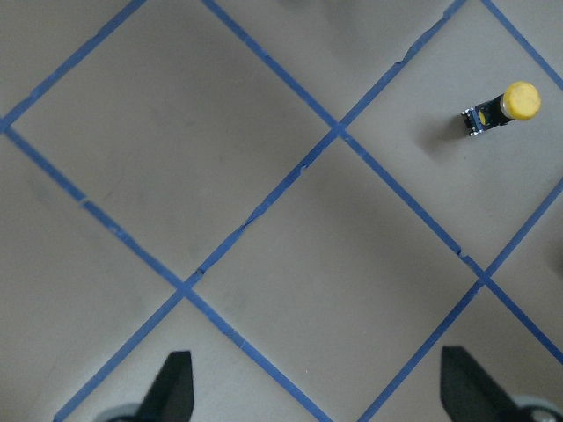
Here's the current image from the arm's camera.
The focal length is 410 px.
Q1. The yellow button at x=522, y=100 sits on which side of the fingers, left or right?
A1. It's right for the yellow button at x=522, y=100.

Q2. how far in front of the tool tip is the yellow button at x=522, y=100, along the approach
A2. 10.1 inches forward.

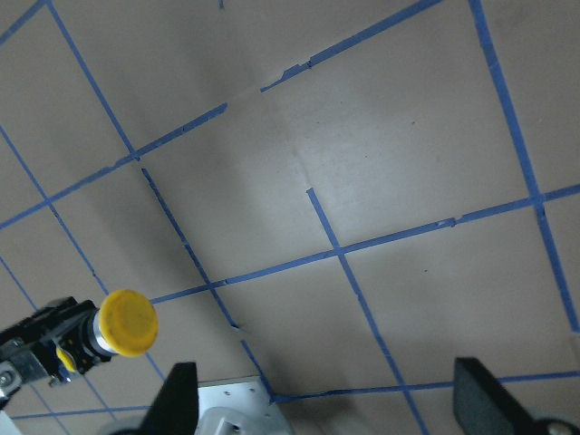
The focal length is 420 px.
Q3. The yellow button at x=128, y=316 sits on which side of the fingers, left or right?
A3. It's left for the yellow button at x=128, y=316.

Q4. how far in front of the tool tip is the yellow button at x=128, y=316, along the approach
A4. 7.1 inches forward.

